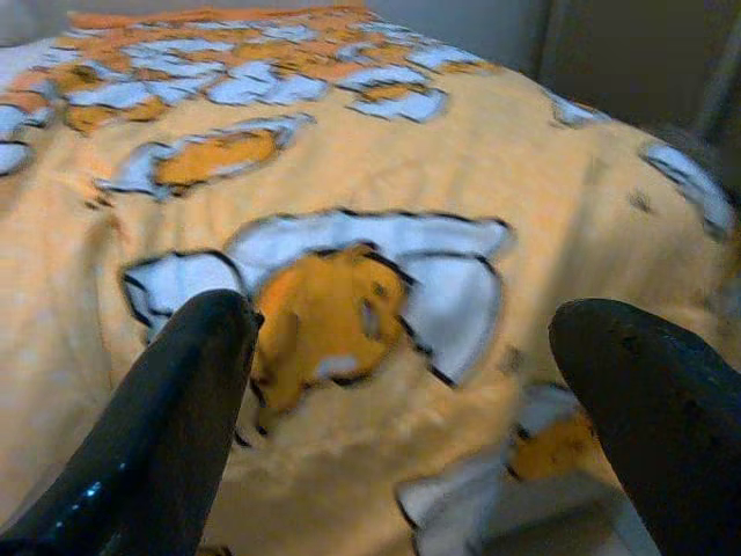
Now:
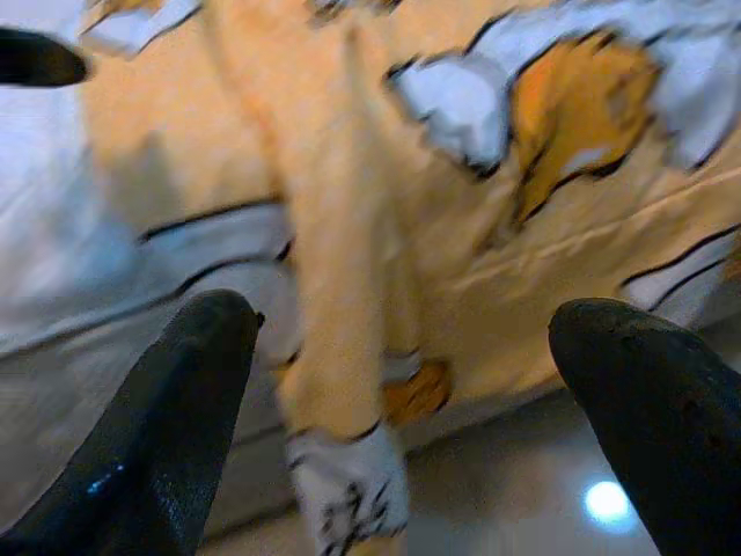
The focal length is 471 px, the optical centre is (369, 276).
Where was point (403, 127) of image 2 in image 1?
[129, 323]
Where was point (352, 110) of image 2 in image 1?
[69, 309]
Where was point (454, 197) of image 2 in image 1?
hidden
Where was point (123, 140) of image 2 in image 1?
out of view
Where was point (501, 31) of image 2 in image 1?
[266, 233]
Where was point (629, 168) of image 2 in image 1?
[384, 377]
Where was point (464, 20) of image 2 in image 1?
[239, 216]
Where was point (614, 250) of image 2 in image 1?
[380, 456]
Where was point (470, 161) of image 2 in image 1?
hidden
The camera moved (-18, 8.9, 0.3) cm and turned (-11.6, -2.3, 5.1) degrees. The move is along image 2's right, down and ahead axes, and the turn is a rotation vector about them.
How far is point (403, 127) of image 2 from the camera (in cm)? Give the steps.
Match in image 1: (129, 323)
Lens distortion: small
With the camera's turn undone = (129, 323) rotated by (11.6, 2.3, -5.1) degrees = (154, 247)
Shift in x = 154 - 403 = -249 px
Pixels from centre = 154 - 369 = -215 px
Depth = (focal length * move right - pixels from centre * move ahead) / shift = (471 * (-18) - (-215) * 0.3) / (-249) = (-8478 - (-64.5)) / (-249) = -8413.5 / (-249) = 33.8 cm
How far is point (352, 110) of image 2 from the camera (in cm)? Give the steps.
Match in image 1: (69, 309)
Lens distortion: small
With the camera's turn undone = (69, 309) rotated by (11.6, 2.3, -5.1) degrees = (95, 239)
Shift in x = 95 - 352 = -257 px
Pixels from centre = 95 - 369 = -274 px
Depth = (focal length * move right - pixels from centre * move ahead) / shift = (471 * (-18) - (-274) * 0.3) / (-257) = (-8478 - (-82.2)) / (-257) = -8395.8 / (-257) = 32.7 cm
